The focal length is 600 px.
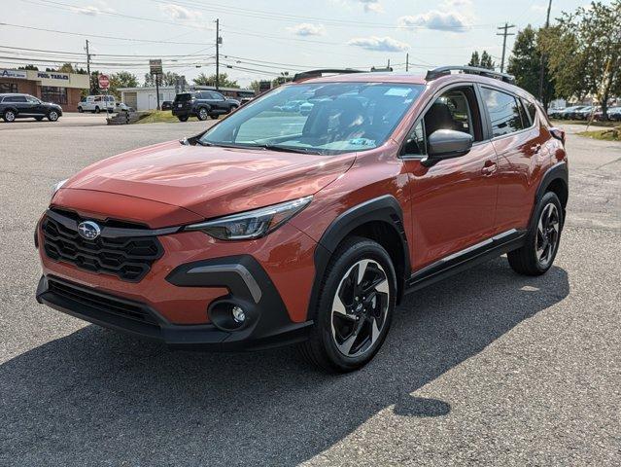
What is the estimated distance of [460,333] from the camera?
4316mm

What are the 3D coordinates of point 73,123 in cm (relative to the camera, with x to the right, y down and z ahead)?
(-1428, -664, 3641)

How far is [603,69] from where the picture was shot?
49812 millimetres

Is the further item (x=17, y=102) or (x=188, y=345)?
(x=17, y=102)

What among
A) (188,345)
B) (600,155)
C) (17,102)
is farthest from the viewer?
(17,102)

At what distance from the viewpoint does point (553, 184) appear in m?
5.85

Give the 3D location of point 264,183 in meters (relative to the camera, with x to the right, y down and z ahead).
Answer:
(-0.24, -0.26, 3.15)

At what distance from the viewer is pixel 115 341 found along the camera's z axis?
3988 millimetres

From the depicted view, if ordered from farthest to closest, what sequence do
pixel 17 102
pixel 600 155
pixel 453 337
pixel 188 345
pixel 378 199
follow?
pixel 17 102
pixel 600 155
pixel 453 337
pixel 378 199
pixel 188 345

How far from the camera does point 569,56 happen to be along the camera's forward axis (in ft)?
170

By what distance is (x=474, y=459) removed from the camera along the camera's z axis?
280cm

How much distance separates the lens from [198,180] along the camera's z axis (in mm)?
3229

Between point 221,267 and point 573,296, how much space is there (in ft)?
11.7

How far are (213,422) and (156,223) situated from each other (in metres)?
1.05

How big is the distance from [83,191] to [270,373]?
4.92 feet

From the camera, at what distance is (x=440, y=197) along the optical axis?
4.11m

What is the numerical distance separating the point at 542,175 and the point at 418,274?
211 cm

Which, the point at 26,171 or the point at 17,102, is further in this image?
the point at 17,102

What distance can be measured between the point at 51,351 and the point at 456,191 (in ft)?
9.48

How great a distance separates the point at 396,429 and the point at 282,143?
2001 millimetres

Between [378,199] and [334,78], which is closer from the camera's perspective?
[378,199]

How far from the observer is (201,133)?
4805mm

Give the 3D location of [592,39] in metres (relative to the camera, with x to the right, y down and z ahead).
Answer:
(22.79, -15.68, 48.91)
